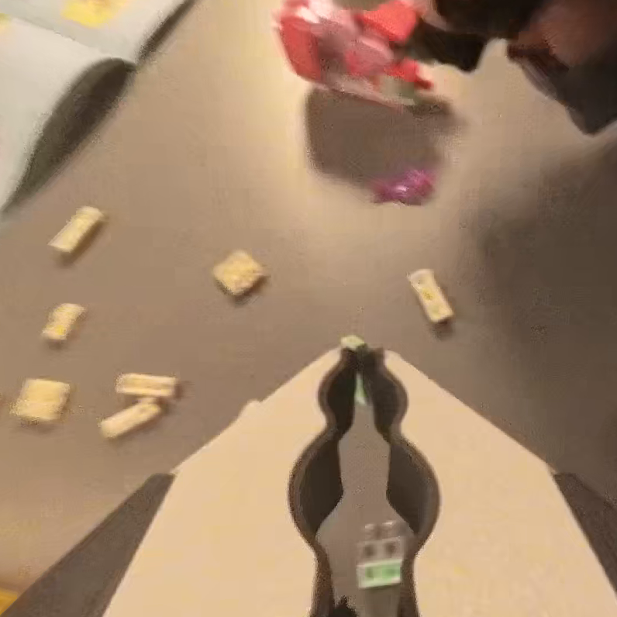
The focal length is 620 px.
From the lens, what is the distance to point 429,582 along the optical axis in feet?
0.235

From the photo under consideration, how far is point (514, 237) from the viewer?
0.264 metres

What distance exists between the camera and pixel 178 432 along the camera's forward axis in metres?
0.255

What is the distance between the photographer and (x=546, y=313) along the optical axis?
0.797 feet

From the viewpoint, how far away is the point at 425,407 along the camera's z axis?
0.357 feet

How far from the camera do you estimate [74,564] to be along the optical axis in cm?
7.9
